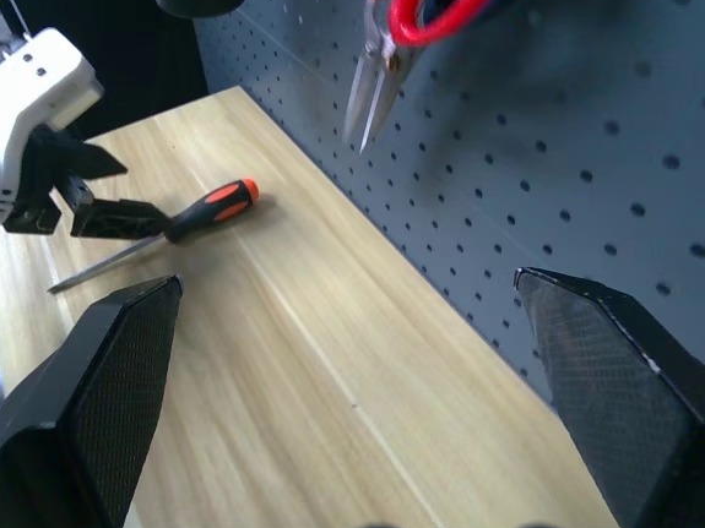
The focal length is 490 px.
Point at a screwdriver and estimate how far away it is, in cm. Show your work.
Position in the image: (234, 197)
Edges: (48, 291), (256, 187)
Span in the image = √((256 - 48)² + (291 - 187)²) = 233 px
Real span ≈ 18.2 cm
Depth = focal length · real span / span in the image = 490 · 18.2 / 233 = 38.3 cm
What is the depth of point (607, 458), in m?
0.075
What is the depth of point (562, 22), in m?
0.179
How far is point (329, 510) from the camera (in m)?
0.263
